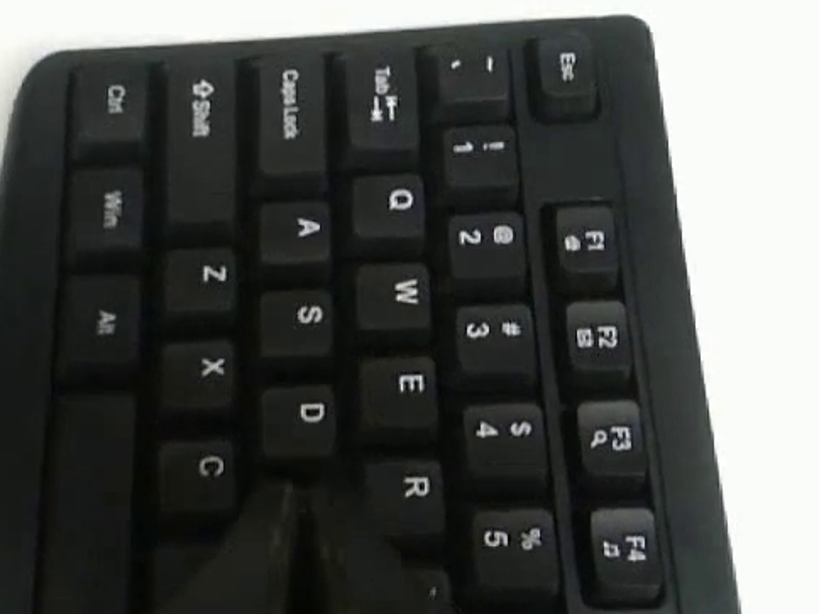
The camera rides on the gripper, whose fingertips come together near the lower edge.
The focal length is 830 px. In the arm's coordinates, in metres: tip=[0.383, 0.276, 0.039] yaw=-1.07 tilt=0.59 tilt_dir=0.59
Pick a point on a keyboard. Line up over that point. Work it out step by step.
Keyboard: pixel (381, 257)
Spot straight below the gripper: (306, 577)
Gap right in the image ≈ 0.014 m
Gap up in the image ≈ 0.061 m
Image right, in the arm's axes = (cos(yaw), sin(yaw)) = (cos(-1.07), sin(-1.07)) = (0.480, -0.877)
Image up, in the arm's axes = (-sin(yaw), cos(yaw)) = (0.877, 0.480)
Move = gap right × image right + gap up × image up = 0.014 × (0.480, -0.877) + 0.061 × (0.877, 0.480) = (0.060, 0.017) m
New position = tip + move = (0.383, 0.276) + (0.060, 0.017) = (0.443, 0.293) m
Length of the move = √(0.060² + 0.017²) = 0.062 m
Lined up before the move (within 0.02 m)? 0.062 ≥ 0.02, so no
